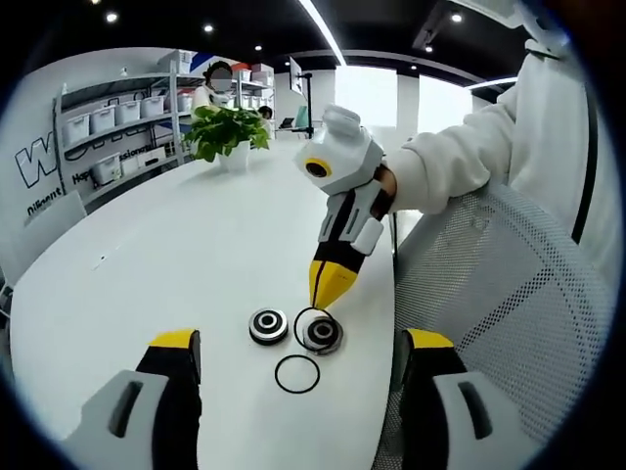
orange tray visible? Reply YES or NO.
NO
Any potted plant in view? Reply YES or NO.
YES
